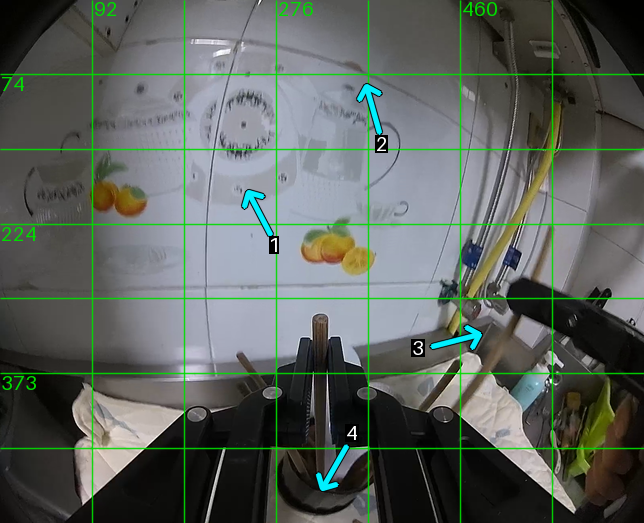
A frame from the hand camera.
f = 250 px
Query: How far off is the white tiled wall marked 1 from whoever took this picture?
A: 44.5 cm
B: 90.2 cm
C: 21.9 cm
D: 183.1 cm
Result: C
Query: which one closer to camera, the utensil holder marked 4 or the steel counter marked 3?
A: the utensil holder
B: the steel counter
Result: A
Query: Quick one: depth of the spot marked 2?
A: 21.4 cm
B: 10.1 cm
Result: A
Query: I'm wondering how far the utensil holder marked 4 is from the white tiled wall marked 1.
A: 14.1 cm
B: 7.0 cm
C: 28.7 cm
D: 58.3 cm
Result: C
